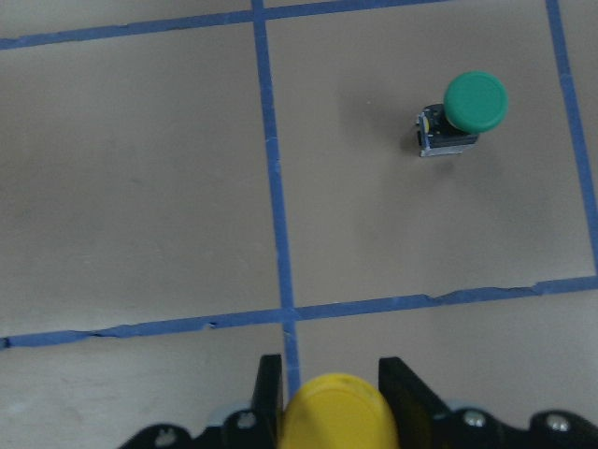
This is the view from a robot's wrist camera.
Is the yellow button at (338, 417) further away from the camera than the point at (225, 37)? No
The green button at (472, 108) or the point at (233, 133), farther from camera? point at (233, 133)
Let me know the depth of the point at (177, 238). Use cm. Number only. 33.1
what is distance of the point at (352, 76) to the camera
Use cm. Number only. 34.0
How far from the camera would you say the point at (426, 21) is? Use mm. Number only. 342
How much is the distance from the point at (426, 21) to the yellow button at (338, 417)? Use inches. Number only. 12.4
